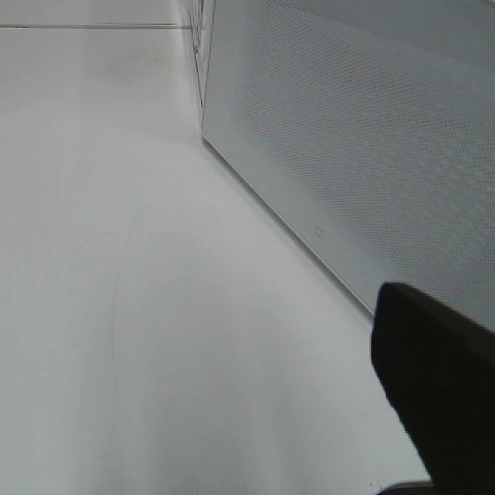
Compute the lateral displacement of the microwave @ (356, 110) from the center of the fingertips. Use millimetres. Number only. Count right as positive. +128
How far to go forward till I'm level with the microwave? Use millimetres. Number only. 251
